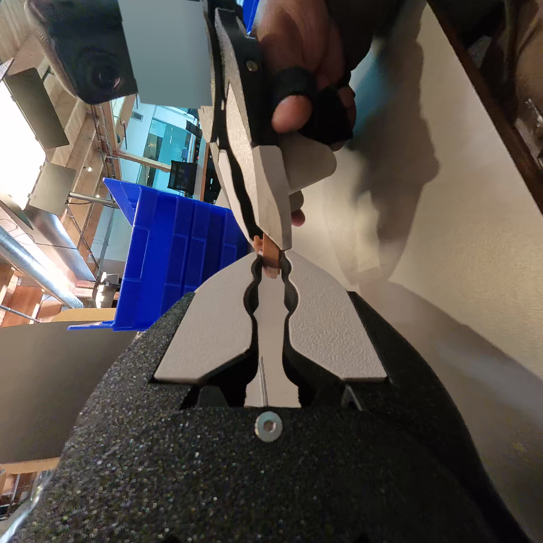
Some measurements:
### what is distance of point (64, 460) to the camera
Point (64, 460) sits about 4.8 centimetres away.

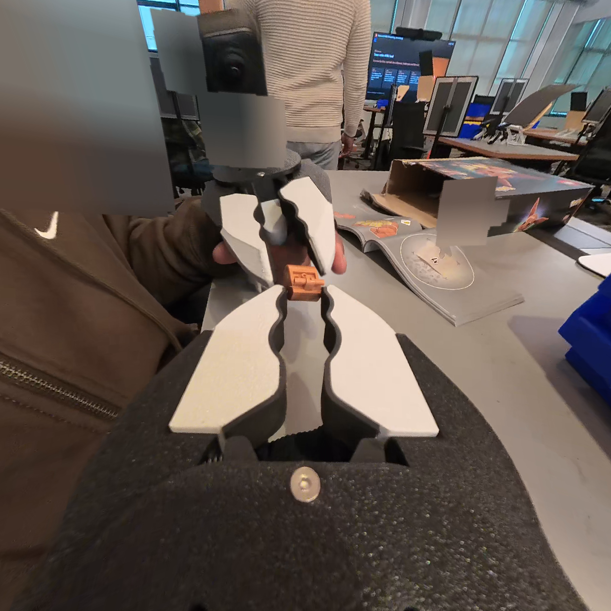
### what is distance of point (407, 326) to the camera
Point (407, 326) sits about 27.7 centimetres away.

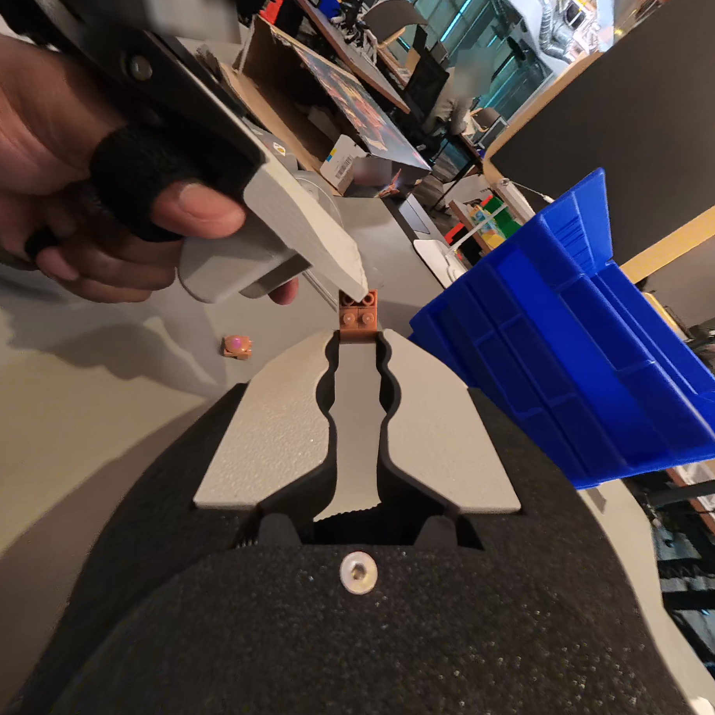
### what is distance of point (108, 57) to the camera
Point (108, 57) sits about 8.4 centimetres away.

